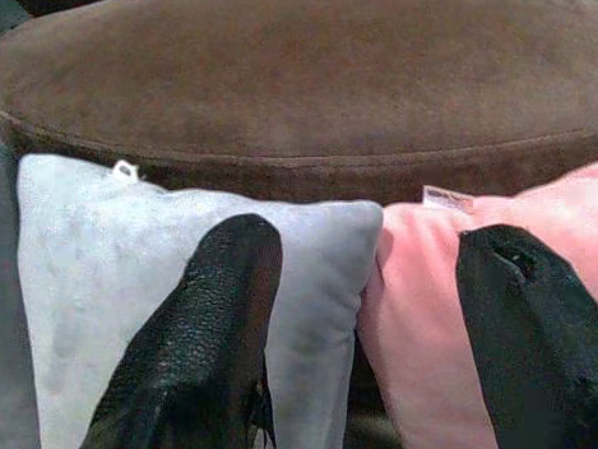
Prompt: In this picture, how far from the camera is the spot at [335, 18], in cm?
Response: 40.0 cm

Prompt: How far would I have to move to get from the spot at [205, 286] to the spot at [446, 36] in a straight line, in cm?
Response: 35.3 cm

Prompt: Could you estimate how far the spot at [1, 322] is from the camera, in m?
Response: 0.471 m

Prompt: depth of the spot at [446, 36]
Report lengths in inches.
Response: 14.6 in

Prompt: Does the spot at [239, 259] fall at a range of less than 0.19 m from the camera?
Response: yes

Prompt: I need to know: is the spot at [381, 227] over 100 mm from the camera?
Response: yes

